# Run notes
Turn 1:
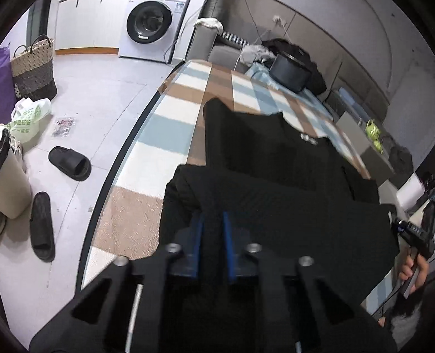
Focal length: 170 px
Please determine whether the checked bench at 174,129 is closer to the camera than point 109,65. Yes.
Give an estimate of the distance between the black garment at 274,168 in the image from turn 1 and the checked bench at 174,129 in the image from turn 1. 15.7 centimeters.
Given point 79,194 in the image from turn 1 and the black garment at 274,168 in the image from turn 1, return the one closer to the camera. The black garment at 274,168 in the image from turn 1.
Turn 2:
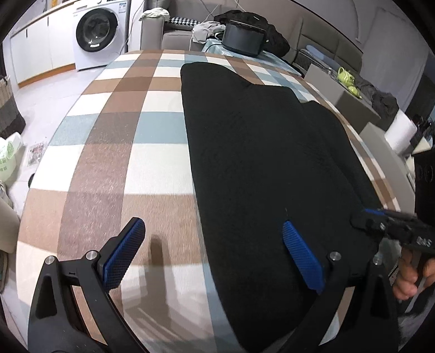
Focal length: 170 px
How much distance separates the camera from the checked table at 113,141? 17.5 centimeters.
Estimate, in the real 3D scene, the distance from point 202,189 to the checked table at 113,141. 12.6 centimeters.
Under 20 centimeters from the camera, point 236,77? No.
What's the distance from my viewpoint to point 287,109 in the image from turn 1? 45.5 centimeters.
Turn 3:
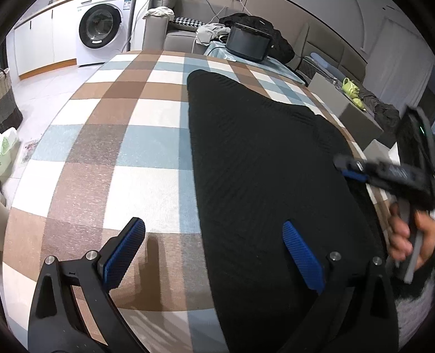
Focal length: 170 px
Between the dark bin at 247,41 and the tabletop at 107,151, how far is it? 110.6 centimeters.
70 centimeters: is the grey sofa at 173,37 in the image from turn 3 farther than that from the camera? Yes.
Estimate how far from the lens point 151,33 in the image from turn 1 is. 129.5 centimeters.
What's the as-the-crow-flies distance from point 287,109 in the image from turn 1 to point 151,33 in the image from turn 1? 185.7 centimeters.
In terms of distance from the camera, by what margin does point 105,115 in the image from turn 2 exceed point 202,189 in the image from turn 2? 4.2 centimeters.
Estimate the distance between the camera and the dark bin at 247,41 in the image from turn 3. 82.4 centimeters.
